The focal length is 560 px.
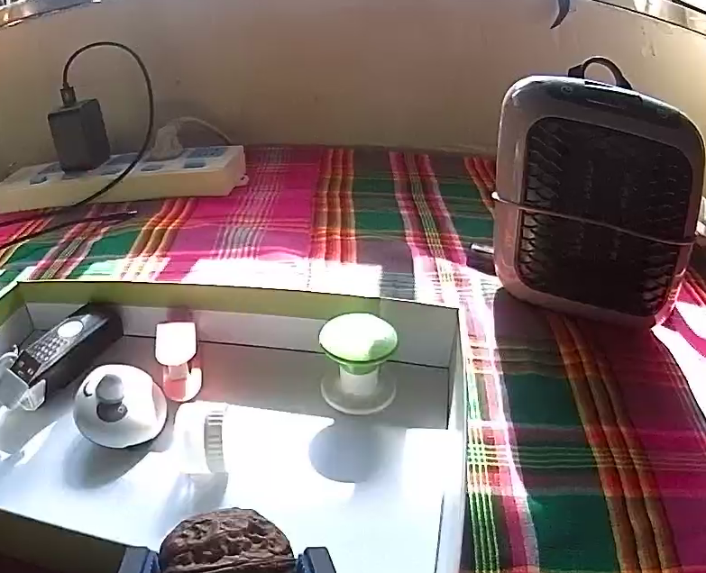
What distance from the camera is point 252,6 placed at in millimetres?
519

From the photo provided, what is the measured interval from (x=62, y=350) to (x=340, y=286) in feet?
0.537

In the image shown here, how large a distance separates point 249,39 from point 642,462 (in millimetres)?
512

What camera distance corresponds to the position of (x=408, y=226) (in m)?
0.416

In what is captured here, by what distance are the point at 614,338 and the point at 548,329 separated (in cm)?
4.4

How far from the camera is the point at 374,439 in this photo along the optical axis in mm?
224

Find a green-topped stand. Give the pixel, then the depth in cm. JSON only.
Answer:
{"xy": [356, 357], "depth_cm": 22.3}

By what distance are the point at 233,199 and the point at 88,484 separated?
0.306 m

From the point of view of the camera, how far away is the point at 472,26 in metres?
0.520

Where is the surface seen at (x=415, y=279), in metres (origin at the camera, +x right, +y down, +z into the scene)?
(0.039, -0.005, 0.344)

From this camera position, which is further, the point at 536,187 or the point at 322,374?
the point at 536,187

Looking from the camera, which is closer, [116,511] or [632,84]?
[116,511]

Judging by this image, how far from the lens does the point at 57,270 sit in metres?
0.358

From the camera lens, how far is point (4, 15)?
0.511 metres

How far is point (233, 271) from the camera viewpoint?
0.347 meters

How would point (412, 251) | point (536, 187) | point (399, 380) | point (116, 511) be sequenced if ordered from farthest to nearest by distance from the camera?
point (412, 251) → point (536, 187) → point (399, 380) → point (116, 511)

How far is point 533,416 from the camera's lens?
243mm

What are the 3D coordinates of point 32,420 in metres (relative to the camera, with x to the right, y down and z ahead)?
(-0.150, 0.059, 0.224)

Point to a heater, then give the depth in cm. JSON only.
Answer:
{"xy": [595, 226], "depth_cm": 28.0}
